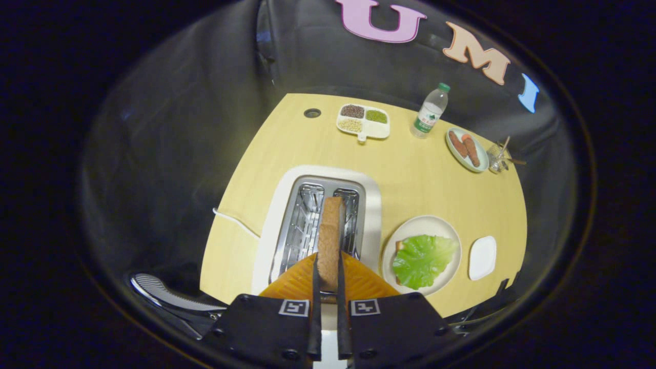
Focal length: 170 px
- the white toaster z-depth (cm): 16.9
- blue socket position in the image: no blue socket visible
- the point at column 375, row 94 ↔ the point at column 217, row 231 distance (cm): 82.4
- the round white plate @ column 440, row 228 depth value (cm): 31.6
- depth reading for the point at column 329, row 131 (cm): 46.5
